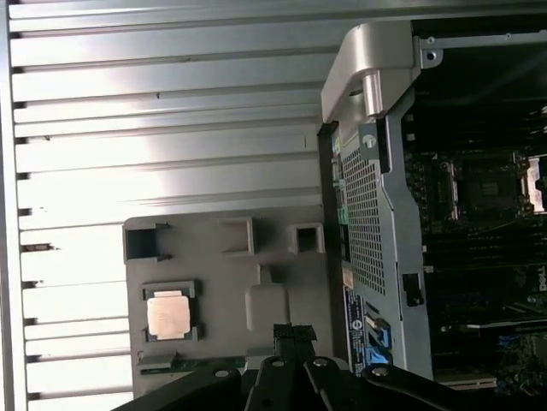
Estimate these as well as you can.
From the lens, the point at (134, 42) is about 37.6 cm away.
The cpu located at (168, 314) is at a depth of 34.6 cm.
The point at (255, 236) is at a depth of 36.3 cm.
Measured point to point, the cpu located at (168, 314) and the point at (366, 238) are 21.5 cm apart.
